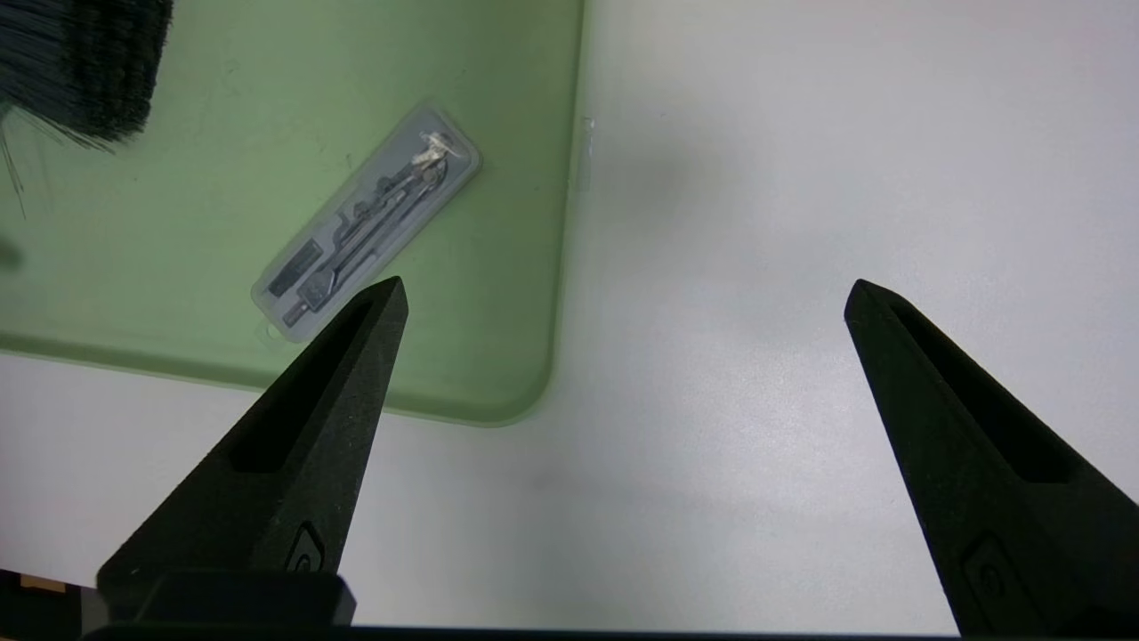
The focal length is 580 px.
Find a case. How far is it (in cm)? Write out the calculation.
Pixel: (364, 223)
Endpoints: (271, 323), (456, 127)
Span in the image = sqrt((456 - 271)^2 + (323 - 127)^2) = 270 px
Actual span ≈ 12.5 cm
Distance from the camera = focal length * actual span / span in the image = 580 * 12.5 / 270 = 26.9 cm
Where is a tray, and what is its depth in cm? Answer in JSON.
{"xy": [499, 266], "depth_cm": 26.2}
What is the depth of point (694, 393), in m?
0.260
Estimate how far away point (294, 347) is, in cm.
28.4
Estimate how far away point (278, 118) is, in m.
0.266
